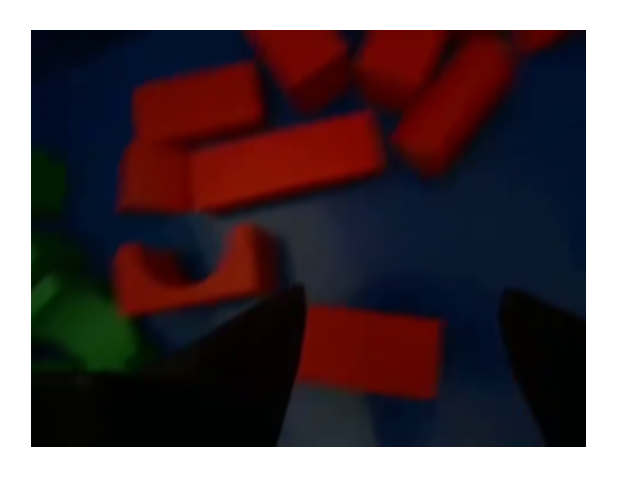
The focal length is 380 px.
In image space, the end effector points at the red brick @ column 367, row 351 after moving down.
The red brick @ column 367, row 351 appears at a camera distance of 0.146 m.
